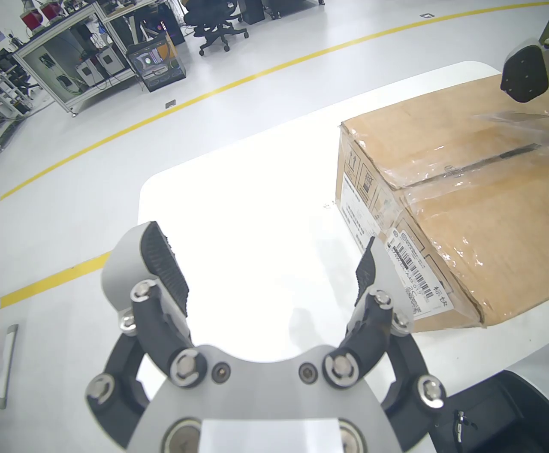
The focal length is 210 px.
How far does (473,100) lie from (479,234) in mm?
183

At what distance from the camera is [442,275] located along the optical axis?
0.15 meters

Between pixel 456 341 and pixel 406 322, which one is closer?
pixel 406 322

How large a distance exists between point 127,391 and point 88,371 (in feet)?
4.06

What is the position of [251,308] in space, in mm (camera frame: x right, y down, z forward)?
(-23, 125, 324)

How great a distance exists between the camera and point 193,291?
1.170 feet

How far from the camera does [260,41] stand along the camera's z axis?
242.7cm

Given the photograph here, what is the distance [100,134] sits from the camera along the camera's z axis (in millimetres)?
2062

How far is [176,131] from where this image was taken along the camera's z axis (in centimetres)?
175.8

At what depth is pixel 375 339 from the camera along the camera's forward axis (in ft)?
0.23

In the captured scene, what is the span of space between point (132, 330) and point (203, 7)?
359.5 centimetres

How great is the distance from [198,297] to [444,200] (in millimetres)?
353

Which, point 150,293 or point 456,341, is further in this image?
point 456,341

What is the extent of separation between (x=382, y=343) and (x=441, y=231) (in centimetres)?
13.5

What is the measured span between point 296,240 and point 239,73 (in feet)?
7.95

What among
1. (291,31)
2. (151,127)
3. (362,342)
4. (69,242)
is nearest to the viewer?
(362,342)

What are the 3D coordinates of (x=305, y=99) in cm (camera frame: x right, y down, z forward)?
(31.3, -104.4, 161.5)

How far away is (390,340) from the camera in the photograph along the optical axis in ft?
0.26

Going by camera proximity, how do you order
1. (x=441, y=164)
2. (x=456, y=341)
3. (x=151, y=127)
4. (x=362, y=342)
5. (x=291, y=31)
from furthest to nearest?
1. (x=291, y=31)
2. (x=151, y=127)
3. (x=456, y=341)
4. (x=441, y=164)
5. (x=362, y=342)

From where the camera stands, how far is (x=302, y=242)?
14.18 inches

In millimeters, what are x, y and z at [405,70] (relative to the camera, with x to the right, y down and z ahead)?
(1133, -1296, 1560)

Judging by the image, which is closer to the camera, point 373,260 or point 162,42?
point 373,260

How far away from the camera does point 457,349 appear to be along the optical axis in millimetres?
235
